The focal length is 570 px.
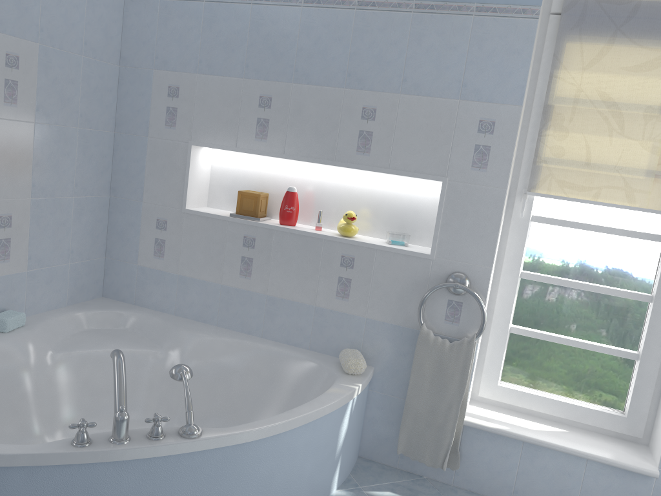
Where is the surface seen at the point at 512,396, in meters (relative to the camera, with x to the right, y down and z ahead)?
(0.83, 0.68, 2.61)

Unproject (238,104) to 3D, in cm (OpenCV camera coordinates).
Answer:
(-44, -68, 271)

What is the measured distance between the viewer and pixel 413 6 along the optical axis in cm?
239

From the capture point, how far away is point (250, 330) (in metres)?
2.82

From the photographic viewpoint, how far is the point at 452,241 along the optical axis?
96.1 inches

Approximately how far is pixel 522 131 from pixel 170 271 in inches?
72.2

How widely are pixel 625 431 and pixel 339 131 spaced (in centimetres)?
180

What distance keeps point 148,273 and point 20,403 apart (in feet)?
2.89

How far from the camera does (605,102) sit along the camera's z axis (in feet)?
7.68

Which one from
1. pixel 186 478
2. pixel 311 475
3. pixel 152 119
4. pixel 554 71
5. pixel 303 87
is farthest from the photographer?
pixel 152 119

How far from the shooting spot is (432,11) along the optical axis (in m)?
2.37

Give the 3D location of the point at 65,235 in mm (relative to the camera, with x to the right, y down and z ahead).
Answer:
(-1288, -61, 2782)

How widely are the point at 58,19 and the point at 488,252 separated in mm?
2126

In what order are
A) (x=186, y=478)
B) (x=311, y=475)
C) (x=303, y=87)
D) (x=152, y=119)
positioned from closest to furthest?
(x=186, y=478) → (x=311, y=475) → (x=303, y=87) → (x=152, y=119)

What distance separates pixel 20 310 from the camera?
2.61 m

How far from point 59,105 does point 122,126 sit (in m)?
0.38

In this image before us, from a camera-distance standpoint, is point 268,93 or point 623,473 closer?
point 623,473

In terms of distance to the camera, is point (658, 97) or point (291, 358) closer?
point (658, 97)

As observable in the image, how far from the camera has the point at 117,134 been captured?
297cm

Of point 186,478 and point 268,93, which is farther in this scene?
point 268,93

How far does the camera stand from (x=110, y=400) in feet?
8.54

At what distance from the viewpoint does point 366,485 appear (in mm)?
2468

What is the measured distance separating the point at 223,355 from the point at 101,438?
1.00 meters
